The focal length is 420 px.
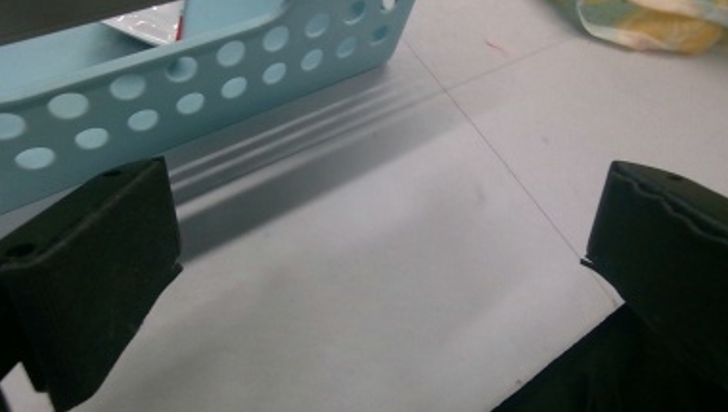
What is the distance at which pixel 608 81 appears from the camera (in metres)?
0.205

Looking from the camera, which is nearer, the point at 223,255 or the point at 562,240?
the point at 223,255

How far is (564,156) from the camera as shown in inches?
7.03

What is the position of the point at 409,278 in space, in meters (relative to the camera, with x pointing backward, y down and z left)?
(-0.142, 0.025, -0.015)

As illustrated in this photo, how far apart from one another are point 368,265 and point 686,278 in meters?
0.091

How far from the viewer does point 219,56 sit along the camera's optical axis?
0.122 meters

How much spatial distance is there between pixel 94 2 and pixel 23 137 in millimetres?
52

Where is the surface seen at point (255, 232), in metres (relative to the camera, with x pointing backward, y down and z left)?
(-0.139, 0.009, 0.036)

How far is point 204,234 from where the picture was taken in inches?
5.34

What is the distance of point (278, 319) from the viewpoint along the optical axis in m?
0.128

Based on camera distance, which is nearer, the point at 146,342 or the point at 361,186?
the point at 146,342

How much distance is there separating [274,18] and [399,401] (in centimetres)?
11.8

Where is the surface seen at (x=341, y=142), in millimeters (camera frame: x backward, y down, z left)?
(-161, -24, 9)

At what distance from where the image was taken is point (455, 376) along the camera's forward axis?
130 mm

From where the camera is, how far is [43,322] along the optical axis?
0.054 meters

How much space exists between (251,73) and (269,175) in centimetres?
3.5

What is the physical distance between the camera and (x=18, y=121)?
0.102 m

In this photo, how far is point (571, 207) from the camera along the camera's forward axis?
0.168 meters

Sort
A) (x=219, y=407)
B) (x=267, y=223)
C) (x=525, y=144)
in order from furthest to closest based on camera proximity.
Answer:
(x=525, y=144), (x=267, y=223), (x=219, y=407)

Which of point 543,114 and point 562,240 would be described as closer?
point 562,240

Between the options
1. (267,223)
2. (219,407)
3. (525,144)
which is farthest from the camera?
(525,144)

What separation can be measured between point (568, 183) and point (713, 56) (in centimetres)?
14.0

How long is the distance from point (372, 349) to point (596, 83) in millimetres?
169
